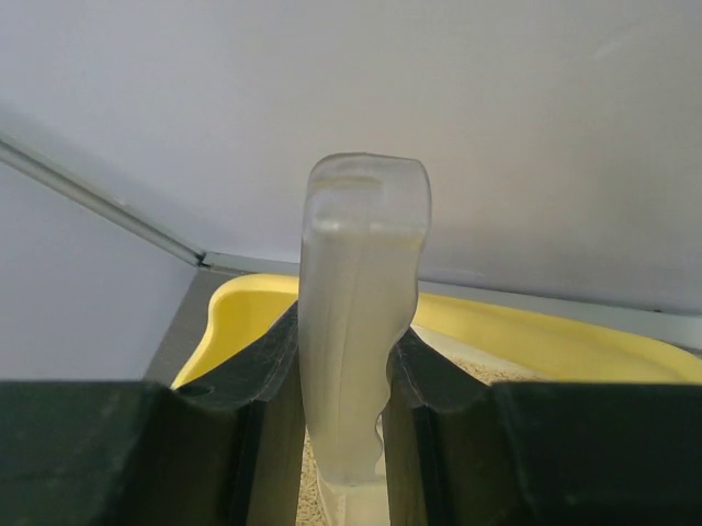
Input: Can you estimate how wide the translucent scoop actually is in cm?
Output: 2.8cm.
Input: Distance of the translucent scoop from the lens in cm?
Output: 9.6cm.
